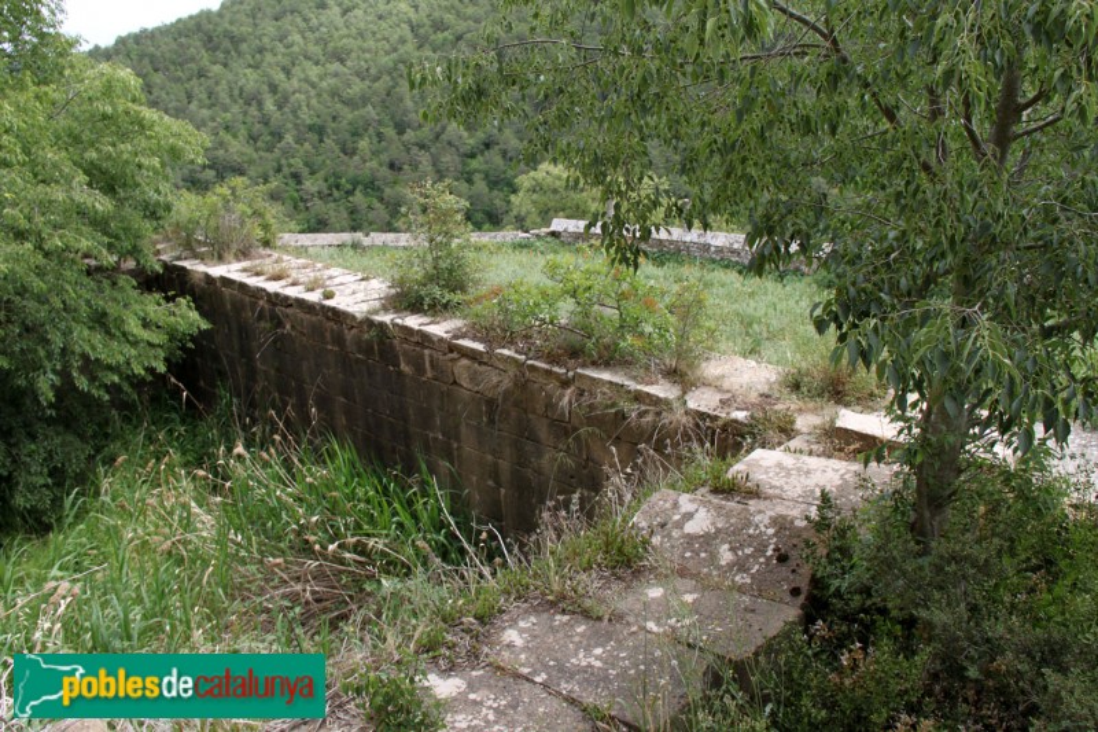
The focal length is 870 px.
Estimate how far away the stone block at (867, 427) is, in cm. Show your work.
Endpoints: (833, 424), (899, 432)
Physical size: about 32.4 cm
Size in the image = sqrt((899 - 833)^2 + (432 - 424)^2) = 66 px
Depth = focal length * physical size / size in the image = 870 * 32.4 / 66 = 427.1 cm
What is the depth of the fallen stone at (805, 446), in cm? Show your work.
Endpoints: (776, 449), (828, 455)
Physical size: about 26.0 cm
Size in the image = sqrt((828 - 776)^2 + (455 - 449)^2) = 52 px
Depth = focal length * physical size / size in the image = 870 * 26.0 / 52 = 435.0 cm
